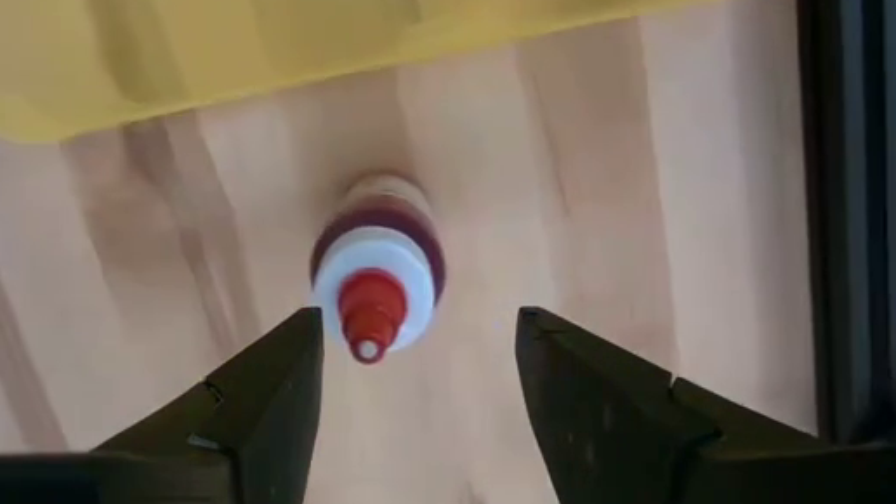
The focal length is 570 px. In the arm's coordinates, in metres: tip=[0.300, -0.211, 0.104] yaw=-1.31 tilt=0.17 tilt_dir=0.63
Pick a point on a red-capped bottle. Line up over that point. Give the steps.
Red-capped bottle: pixel (379, 271)
Spot straight below the gripper: (428, 313)
Error right in the image ≈ -0.011 m
Error up in the image ≈ 0.009 m
Image right, in the arm's axes = (cos(yaw), sin(yaw)) = (cos(-1.31), sin(-1.31)) = (0.258, -0.966)
Image up, in the arm's axes = (-sin(yaw), cos(yaw)) = (0.966, 0.258)
Move = error right × image right + error up × image up = -0.011 × (0.258, -0.966) + 0.009 × (0.966, 0.258) = (0.006, 0.013) m
New position = tip + move = (0.300, -0.211) + (0.006, 0.013) = (0.306, -0.198) m
Length of the move = √(0.006² + 0.013²) = 0.014 m
Already lined up (within 0.02 m)? 0.014 < 0.02, so yes
